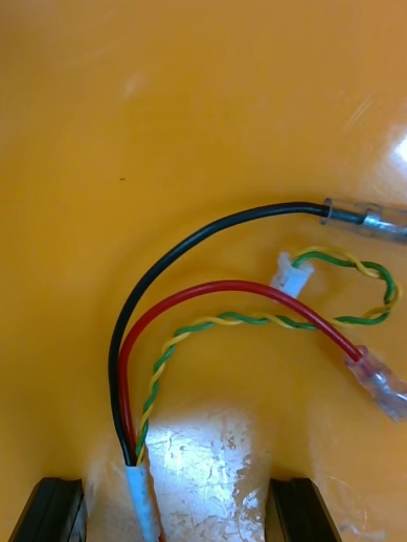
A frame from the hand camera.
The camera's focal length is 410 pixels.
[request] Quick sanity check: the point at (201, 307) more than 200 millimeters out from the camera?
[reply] No
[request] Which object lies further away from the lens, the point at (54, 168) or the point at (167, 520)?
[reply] The point at (167, 520)
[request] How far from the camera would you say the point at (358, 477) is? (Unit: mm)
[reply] Roughly 97 millimeters
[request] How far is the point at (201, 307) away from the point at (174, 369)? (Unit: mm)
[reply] Roughly 16 millimeters
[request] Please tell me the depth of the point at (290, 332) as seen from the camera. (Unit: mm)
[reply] Roughly 84 millimeters
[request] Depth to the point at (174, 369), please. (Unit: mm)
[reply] Roughly 87 millimeters
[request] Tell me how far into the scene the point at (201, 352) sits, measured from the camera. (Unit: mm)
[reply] Roughly 85 millimeters
